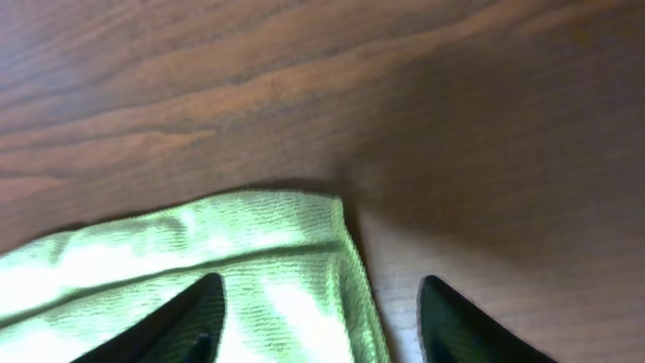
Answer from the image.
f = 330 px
<question>Is the fingertip distance to the lime-green cloth at (91,277) shorter than 7 cm?</question>
<answer>nope</answer>
